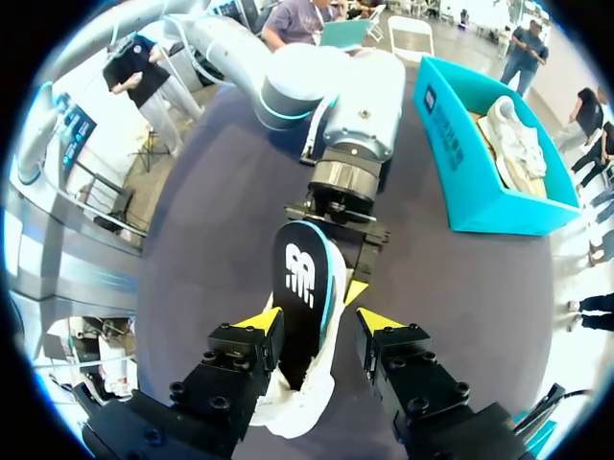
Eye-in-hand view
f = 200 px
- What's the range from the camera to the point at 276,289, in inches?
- 7.5 in.
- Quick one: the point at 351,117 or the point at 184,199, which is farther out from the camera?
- The point at 184,199.
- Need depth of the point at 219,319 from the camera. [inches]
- 11.1 in.
